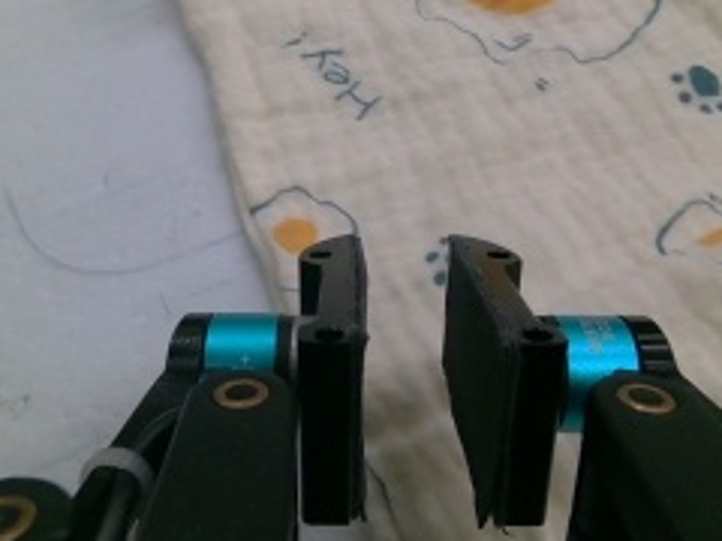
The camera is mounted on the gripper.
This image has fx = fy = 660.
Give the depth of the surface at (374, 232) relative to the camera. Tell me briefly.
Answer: The surface at (374, 232) sits about 15.3 cm away.
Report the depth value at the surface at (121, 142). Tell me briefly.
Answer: Approximately 16.4 cm.
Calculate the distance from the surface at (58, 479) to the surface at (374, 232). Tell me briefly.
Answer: Best guess: 8.4 cm.
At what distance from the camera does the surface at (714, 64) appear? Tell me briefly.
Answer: 18.3 cm or so.
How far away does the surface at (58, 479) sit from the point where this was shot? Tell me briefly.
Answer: Maybe 12.3 cm.
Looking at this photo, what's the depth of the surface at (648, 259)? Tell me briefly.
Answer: The depth is 15.1 cm.
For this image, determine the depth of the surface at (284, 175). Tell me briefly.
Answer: 16.0 cm.
